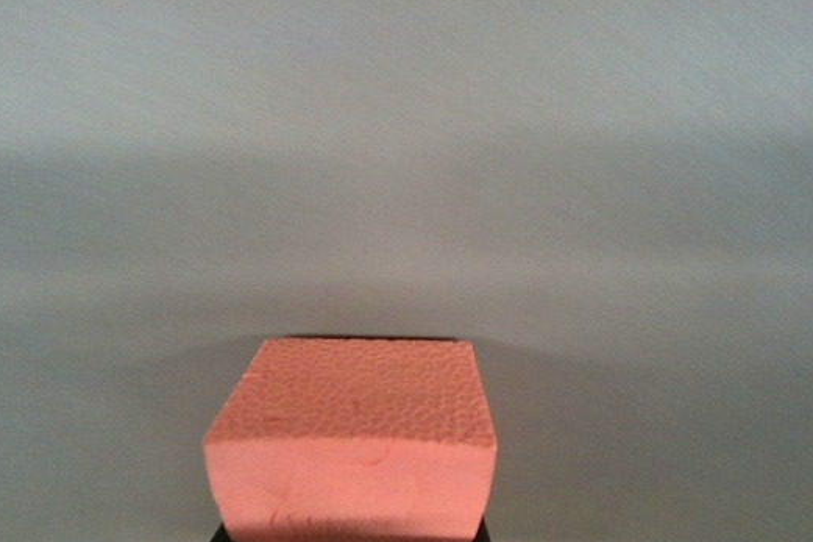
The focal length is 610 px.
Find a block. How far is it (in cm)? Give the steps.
Pixel: (350, 445)
Edge pixels: (217, 503), (484, 509)
Span in the image = √((484 − 217)² + (509 − 503)²) = 267 px
Physical span ≈ 5.7 cm
Depth = focal length × physical span / span in the image = 610 × 5.7 / 267 = 13.0 cm
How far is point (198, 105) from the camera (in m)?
0.165
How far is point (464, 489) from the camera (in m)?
0.128
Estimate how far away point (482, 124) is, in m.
0.164
